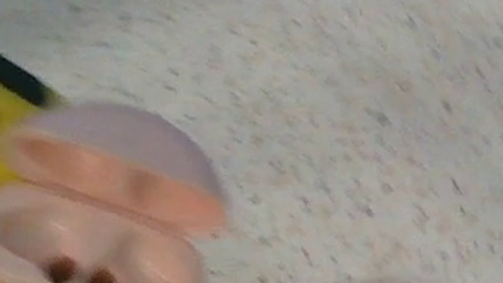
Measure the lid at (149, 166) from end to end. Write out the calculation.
Physical span ≈ 4.1 cm
Edge pixels: (20, 122), (220, 191)
Span in the image = √((220 - 20)² + (191 - 122)²) = 212 px
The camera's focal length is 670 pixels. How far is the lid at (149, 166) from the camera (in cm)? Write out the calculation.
Distance = focal length × physical span / span in the image = 670 × 4.1 / 212 = 13.0 cm
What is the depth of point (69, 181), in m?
0.136
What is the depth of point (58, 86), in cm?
30.4
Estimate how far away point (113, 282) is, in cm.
13.7
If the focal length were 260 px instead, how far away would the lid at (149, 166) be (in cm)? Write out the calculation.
Distance = focal length × physical span / span in the image = 260 × 4.1 / 212 = 5.0 cm
